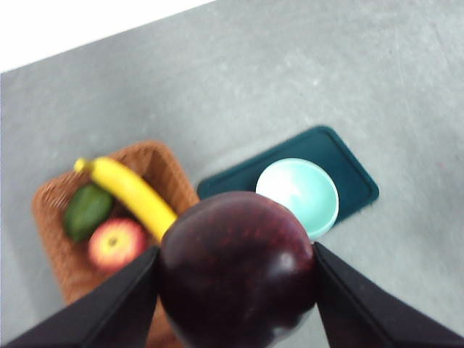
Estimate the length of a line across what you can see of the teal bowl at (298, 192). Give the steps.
Physical span ≈ 12.3 cm
Edges: (270, 164), (335, 220)
Span in the image = √((335 - 270)² + (220 - 164)²) = 86 px
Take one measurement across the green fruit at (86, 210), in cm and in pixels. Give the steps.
Physical span ≈ 7.5 cm
Edges: (70, 236), (102, 188)
Span in the image = √((102 - 70)² + (236 - 188)²) = 58 px
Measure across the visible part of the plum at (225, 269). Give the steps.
Physical span ≈ 5.0 cm
Edges: (159, 269), (315, 269)
Span in the image = 315 - 159 = 156 px
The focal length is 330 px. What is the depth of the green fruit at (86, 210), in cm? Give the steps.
Depth = focal length · physical span / span in the image = 330 · 7.5 / 58 = 42.7 cm
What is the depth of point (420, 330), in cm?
7.0
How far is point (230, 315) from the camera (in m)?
0.093
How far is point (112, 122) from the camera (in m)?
0.569
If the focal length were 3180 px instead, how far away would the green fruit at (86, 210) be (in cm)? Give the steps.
Depth = focal length · physical span / span in the image = 3180 · 7.5 / 58 = 411.2 cm
